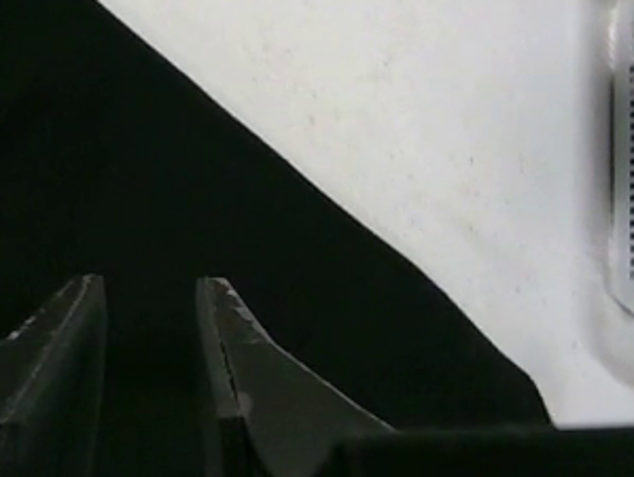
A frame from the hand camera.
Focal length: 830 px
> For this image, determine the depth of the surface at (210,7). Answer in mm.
Approx. 316 millimetres
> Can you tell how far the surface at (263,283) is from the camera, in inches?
Approx. 12.7 inches
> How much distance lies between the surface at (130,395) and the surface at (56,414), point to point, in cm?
Approx. 15.8 centimetres
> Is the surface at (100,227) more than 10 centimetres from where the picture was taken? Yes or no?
Yes
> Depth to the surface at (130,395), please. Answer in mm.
Approx. 257 millimetres
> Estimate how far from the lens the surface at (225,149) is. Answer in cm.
Approx. 31.1 centimetres
